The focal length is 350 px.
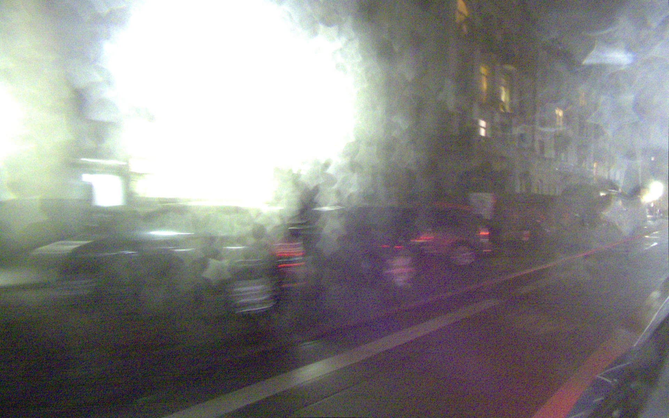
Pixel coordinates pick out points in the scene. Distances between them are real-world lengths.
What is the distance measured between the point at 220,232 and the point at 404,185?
15.4 m

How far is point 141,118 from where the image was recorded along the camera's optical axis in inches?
407

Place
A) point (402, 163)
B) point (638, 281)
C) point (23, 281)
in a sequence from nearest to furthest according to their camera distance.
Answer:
point (23, 281)
point (638, 281)
point (402, 163)

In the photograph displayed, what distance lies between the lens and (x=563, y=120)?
35.4 metres

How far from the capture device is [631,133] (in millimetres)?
58081

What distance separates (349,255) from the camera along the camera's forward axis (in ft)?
21.1

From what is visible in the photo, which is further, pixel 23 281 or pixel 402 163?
pixel 402 163

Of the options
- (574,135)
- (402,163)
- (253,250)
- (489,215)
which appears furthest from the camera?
(574,135)

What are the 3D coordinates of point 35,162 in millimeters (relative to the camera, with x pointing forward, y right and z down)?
(9800, -8344, -1156)

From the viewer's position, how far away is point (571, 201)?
19.2 meters

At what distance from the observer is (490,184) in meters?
15.5

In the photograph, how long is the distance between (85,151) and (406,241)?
12.6 m

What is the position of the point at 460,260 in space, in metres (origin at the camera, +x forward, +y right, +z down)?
(8.54, 3.23, 1.31)

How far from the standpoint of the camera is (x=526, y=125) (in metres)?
29.7

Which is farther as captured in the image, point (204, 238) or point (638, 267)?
point (638, 267)

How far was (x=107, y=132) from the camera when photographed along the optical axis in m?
13.2

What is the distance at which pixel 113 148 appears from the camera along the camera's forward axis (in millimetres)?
13255

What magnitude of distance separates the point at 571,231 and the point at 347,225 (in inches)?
650

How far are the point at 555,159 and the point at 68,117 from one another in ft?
124

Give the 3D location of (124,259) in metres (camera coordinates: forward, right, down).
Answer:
(4.68, -2.78, 0.71)

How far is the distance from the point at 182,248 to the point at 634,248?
50.3 feet

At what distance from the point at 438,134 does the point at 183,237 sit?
62.7 ft

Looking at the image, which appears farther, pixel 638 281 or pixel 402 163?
pixel 402 163
